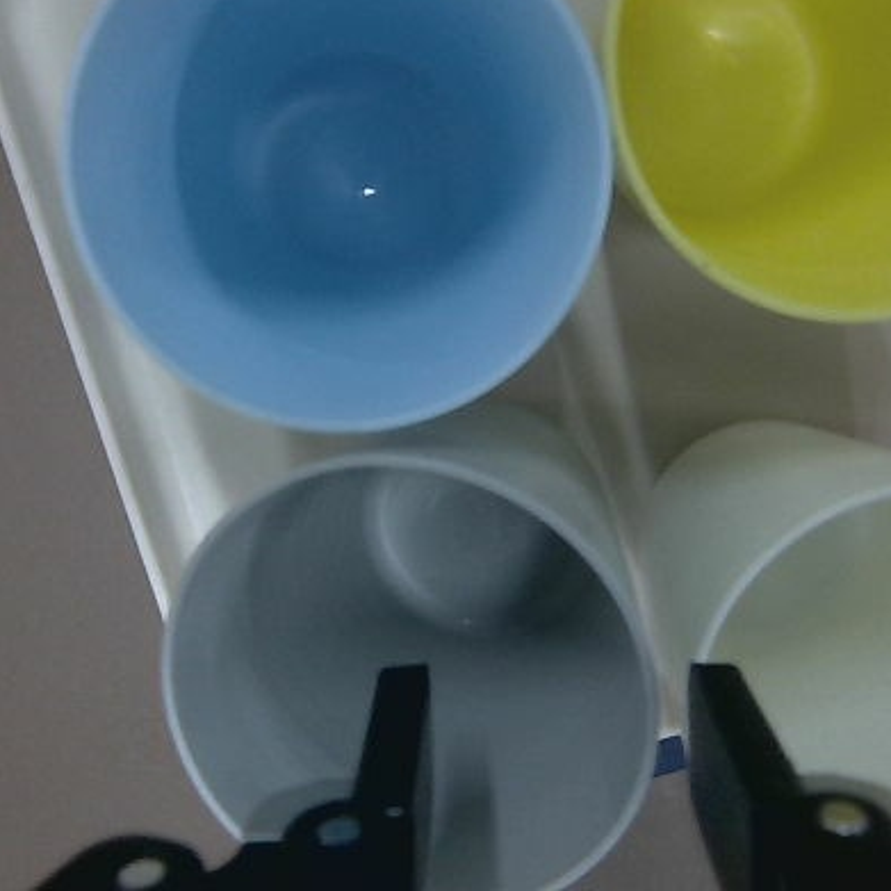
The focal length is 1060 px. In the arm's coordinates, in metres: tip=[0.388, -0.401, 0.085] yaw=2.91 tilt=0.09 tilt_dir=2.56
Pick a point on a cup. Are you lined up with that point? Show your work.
Cup: at (338, 133)
Spot straight below the gripper: (504, 546)
Error right in the picture: about -0.033 m
Error up in the picture: about 0.094 m
Picture right, in the arm's axes = (cos(yaw), sin(yaw)) = (cos(2.91), sin(2.91)) = (-0.973, 0.230)
Picture up, in the arm's axes = (-sin(yaw), cos(yaw)) = (-0.230, -0.973)
Move = error right * picture right + error up * picture up = -0.033 * (-0.973, 0.230) + 0.094 * (-0.230, -0.973) = (0.010, -0.099) m
Target = tip + move = (0.388, -0.401) + (0.010, -0.099) = (0.398, -0.500) m
Distance to move = sqrt(0.010^2 + (-0.099)^2) = 0.100 m
Lined up (within 0.02 m)? 0.100 >= 0.02, so no
